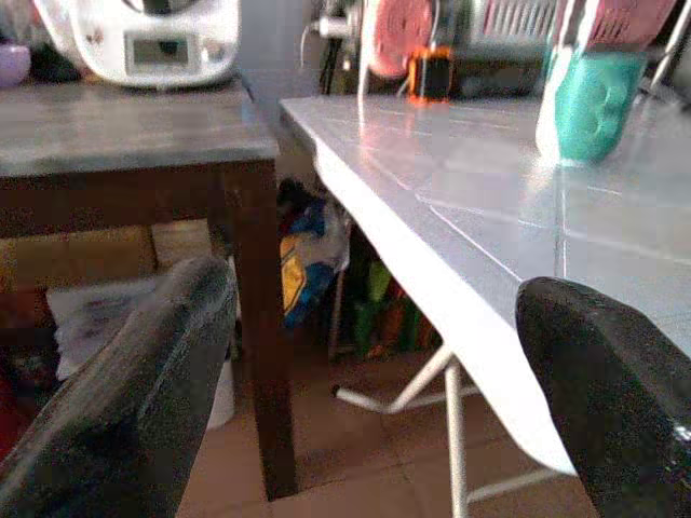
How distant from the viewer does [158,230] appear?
1010mm

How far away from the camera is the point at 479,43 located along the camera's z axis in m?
0.84

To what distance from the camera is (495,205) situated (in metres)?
0.33

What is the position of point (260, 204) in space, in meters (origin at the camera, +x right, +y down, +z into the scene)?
(-0.108, -0.062, 0.534)

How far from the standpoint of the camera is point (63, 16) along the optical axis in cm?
87.3

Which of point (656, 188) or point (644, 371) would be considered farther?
point (656, 188)

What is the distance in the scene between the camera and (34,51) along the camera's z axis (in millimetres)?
850

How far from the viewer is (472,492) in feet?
2.37

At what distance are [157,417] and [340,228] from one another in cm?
85.7

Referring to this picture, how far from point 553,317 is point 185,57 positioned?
839 mm

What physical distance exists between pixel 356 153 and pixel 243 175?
0.458 ft

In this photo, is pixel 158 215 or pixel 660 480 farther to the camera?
pixel 158 215

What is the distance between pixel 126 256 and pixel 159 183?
59.7 centimetres

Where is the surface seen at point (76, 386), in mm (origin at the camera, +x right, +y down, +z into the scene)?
(-38, 18, 61)

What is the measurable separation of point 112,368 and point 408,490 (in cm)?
95.1

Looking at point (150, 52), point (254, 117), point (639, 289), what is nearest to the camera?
point (639, 289)

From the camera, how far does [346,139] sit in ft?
1.67

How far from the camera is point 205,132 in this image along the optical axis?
52.7cm

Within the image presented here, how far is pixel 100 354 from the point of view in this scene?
0.215 feet

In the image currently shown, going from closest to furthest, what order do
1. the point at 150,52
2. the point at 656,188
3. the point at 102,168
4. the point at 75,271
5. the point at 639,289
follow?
1. the point at 639,289
2. the point at 656,188
3. the point at 102,168
4. the point at 150,52
5. the point at 75,271

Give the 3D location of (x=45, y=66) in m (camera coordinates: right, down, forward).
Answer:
(-0.599, -0.373, 0.860)

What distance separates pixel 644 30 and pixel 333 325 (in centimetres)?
95.8

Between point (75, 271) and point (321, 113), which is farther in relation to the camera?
point (75, 271)
